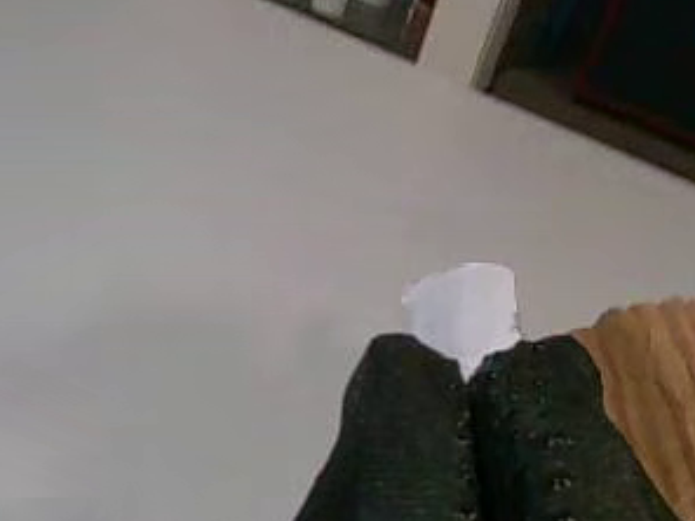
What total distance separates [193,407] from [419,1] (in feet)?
2.741

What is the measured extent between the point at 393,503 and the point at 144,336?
0.684 ft

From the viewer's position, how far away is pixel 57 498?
210mm

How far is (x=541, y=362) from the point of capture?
0.088 metres

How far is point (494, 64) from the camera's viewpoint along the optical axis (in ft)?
3.191

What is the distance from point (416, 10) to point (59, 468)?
871 millimetres

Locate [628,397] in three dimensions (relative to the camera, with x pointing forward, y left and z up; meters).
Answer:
(0.141, -0.043, -0.021)

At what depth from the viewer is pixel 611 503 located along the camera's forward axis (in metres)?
0.065

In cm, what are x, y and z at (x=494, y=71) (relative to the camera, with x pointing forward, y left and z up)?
(98.0, -15.2, 19.4)

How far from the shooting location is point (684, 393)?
14.0 centimetres

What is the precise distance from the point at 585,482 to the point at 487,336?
0.052 meters

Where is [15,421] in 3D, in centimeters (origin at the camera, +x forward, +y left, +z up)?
(22.5, 7.8, -3.8)

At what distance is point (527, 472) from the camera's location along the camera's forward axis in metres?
0.070

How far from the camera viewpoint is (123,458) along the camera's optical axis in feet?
0.738

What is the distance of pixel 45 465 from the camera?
0.712 ft

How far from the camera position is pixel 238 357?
27.0cm

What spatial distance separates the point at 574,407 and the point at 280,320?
0.715 ft
